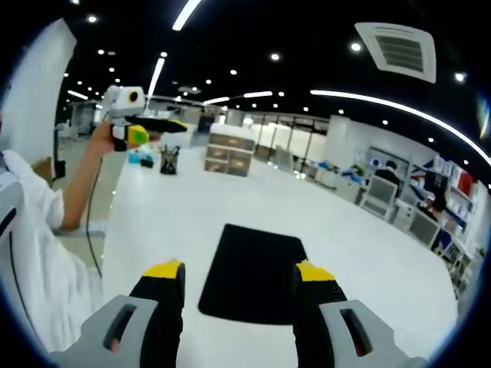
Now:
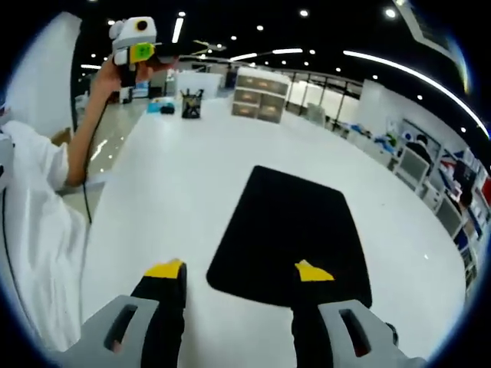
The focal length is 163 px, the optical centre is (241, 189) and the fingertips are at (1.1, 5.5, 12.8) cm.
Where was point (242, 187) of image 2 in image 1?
[215, 246]
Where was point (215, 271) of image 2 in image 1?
[204, 303]
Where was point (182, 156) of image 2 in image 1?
[166, 215]
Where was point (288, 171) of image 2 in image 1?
[254, 226]
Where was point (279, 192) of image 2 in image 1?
[246, 246]
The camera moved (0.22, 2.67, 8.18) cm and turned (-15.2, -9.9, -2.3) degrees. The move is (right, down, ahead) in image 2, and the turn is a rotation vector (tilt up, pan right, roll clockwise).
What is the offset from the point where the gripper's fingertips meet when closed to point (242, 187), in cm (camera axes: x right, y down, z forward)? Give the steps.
Same point in image 1: (215, 246)
Lens distortion: too large to triangulate
Depth ~ 26.5 cm
Right of the camera ~ 0.0 cm
Down from the camera ~ -0.4 cm
Offset = (right, down, depth) - fingertips = (0.0, -0.4, 26.5) - (1.1, 5.5, 12.8) = (-1.1, -5.9, 13.7) cm
Would the fingertips close on that exact spot? no
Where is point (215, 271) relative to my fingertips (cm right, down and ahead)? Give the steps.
Same point in image 1: (204, 303)
Lens distortion: too large to triangulate
Depth ~ 14.4 cm
Right of the camera ~ -2.5 cm
Down from the camera ~ 7.9 cm
Offset = (right, down, depth) - fingertips = (-2.5, 7.9, 14.4) - (1.1, 5.5, 12.8) = (-3.6, 2.4, 1.6) cm
Would the fingertips close on that exact spot? no
